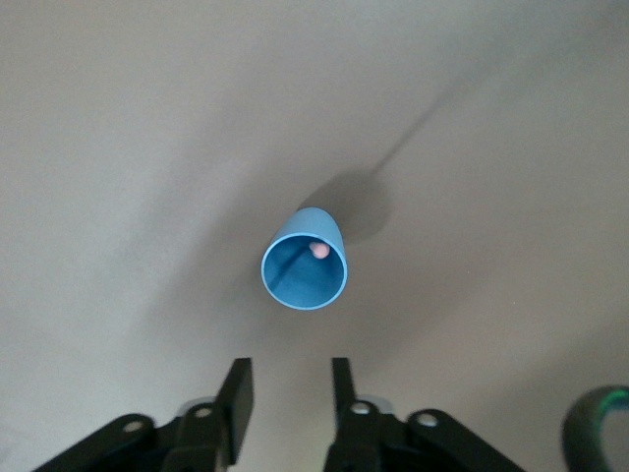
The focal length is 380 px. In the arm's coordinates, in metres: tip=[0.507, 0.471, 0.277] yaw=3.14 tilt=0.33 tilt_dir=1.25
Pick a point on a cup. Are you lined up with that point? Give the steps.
Cup: pixel (304, 261)
Going straight down, the gripper lands at: (330, 188)
Offset right in the image: about -0.025 m
Offset up in the image: about -0.069 m
Image right, in the arm's axes = (cos(yaw), sin(yaw)) = (cos(3.14), sin(3.14)) = (-1.000, 0.002)
Image up, in the arm's axes = (-sin(yaw), cos(yaw)) = (-0.002, -1.000)
Move = offset right * image right + offset up * image up = -0.025 * (-1.000, 0.002) + (-0.069) * (-0.002, -1.000) = (0.025, 0.069) m
Target = tip + move = (0.507, 0.471) + (0.025, 0.069) = (0.532, 0.540) m
Distance to move = sqrt(0.025^2 + 0.069^2) = 0.073 m
Lined up (within 0.02 m)? 0.073 >= 0.02, so no
